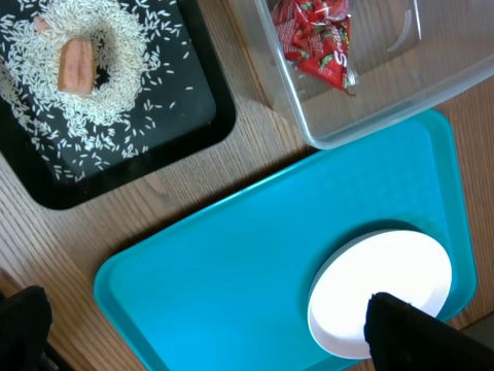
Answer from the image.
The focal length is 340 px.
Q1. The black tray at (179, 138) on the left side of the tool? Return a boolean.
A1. True

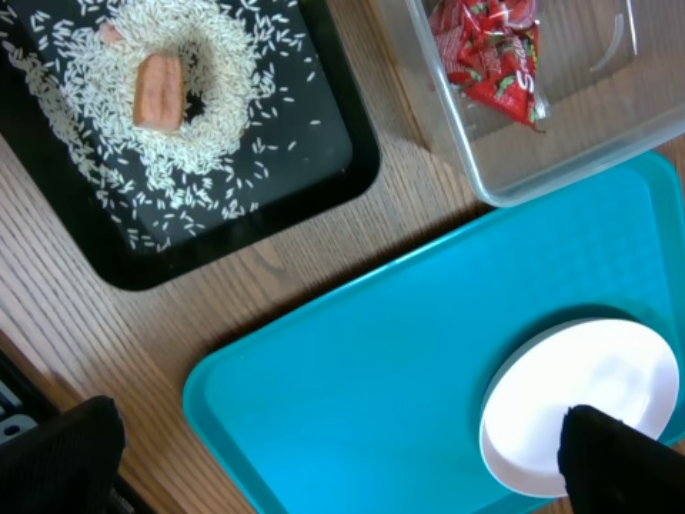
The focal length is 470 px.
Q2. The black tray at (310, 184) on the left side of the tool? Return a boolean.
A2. True

